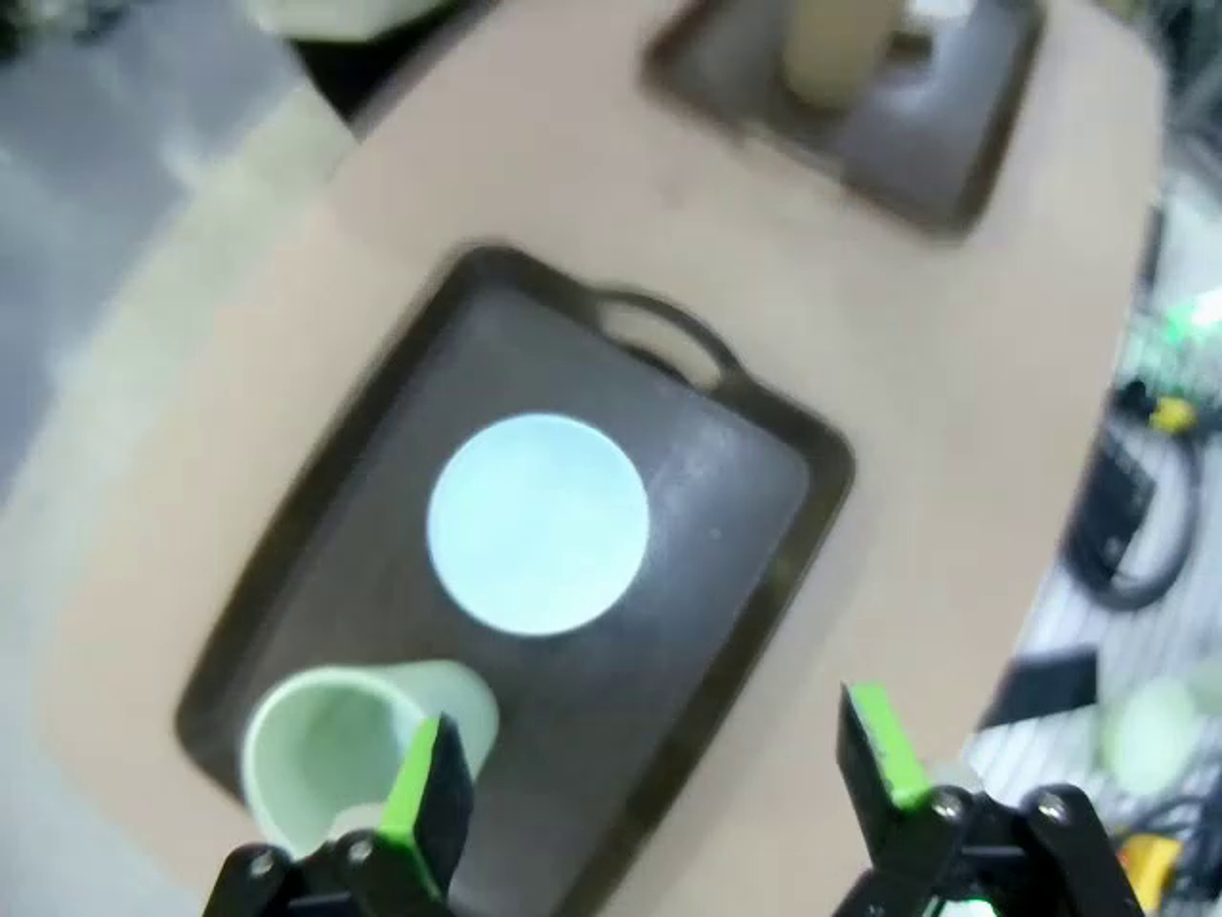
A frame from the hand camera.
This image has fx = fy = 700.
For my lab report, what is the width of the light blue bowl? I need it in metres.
Roughly 0.116 metres.
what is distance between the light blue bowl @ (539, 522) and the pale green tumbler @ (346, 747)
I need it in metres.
Roughly 0.154 metres.
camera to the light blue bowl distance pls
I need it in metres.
Roughly 0.354 metres.
